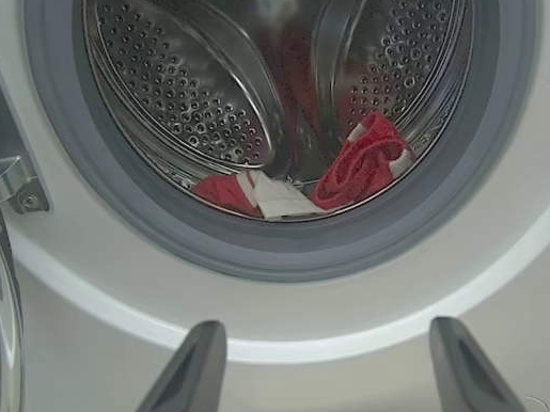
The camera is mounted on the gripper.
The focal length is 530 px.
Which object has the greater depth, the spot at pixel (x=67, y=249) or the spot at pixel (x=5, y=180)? The spot at pixel (x=67, y=249).
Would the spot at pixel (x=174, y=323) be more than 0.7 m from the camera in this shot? Nope.
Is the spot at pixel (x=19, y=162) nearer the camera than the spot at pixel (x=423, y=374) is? Yep.
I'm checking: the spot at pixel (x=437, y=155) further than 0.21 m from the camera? Yep.
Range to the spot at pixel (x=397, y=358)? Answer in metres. Roughly 0.43 m.
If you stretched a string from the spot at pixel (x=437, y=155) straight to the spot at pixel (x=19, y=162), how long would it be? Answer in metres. Roughly 0.29 m.
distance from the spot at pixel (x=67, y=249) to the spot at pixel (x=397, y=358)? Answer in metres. Roughly 0.27 m.
